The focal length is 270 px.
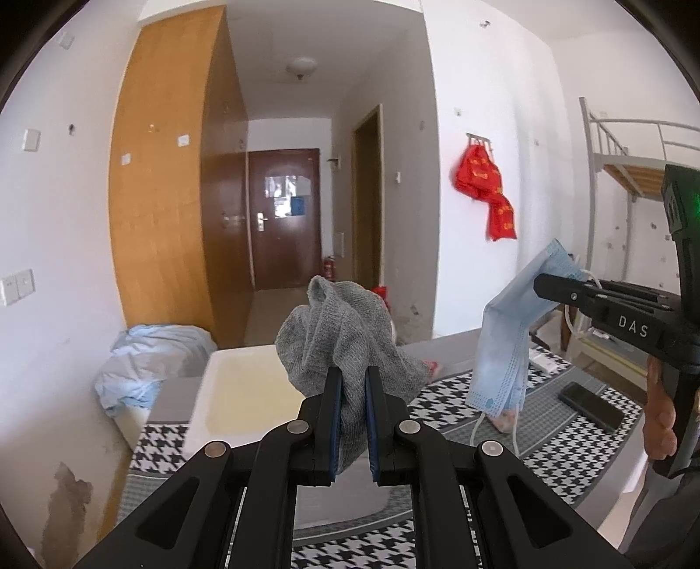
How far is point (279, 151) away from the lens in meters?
3.27

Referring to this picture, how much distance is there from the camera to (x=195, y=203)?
111.0cm

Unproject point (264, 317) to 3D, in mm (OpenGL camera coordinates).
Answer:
(-967, -142, -2851)

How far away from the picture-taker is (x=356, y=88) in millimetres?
2219

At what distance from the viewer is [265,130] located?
3.10m

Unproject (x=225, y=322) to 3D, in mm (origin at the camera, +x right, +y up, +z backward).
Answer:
(-821, -118, -1619)

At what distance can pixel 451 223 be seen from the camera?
56.01 inches

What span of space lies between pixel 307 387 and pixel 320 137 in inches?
161.26

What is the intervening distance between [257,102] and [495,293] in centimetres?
328.2

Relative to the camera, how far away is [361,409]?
10.3 cm

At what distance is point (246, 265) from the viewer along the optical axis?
3.11 meters

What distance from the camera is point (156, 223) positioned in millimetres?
1069

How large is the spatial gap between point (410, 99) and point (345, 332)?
6.323ft

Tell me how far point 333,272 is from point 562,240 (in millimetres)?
2961

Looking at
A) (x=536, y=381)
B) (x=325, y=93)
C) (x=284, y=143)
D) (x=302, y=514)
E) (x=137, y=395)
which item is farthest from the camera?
(x=284, y=143)

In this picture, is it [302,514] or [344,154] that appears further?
[344,154]

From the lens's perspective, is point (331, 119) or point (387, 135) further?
point (331, 119)

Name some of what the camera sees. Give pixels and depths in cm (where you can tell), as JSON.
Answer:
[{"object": "houndstooth cloth", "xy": [547, 420], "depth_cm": 35.1}, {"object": "grey knitted sock", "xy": [346, 337], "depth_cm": 11.6}, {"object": "mask", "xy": [508, 342], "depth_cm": 19.7}, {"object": "black phone", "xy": [591, 405]}]
